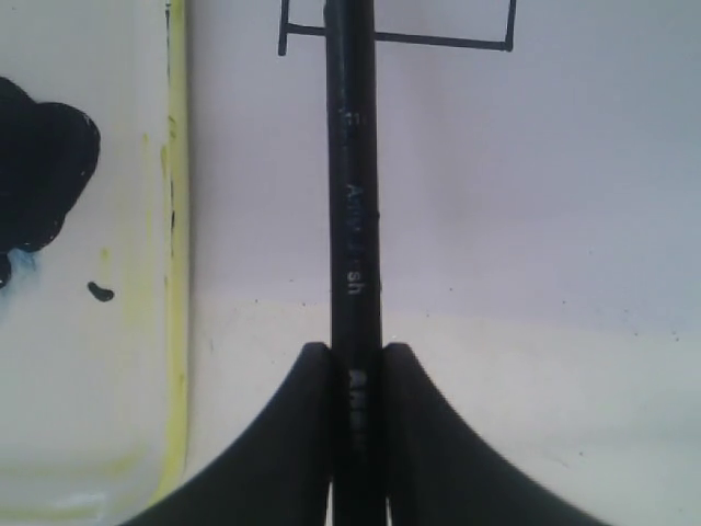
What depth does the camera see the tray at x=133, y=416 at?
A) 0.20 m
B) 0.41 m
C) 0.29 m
A)
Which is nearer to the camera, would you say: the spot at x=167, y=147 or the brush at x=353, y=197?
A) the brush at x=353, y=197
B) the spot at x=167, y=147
A)
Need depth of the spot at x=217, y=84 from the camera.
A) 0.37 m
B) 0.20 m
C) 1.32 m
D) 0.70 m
B)
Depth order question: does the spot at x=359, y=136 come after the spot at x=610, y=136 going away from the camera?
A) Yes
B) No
B)
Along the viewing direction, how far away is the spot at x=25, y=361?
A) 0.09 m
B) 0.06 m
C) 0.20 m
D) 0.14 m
C)
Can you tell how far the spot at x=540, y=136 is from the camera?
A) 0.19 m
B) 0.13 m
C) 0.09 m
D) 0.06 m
A)
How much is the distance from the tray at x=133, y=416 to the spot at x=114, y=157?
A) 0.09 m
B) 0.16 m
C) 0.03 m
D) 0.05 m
A)
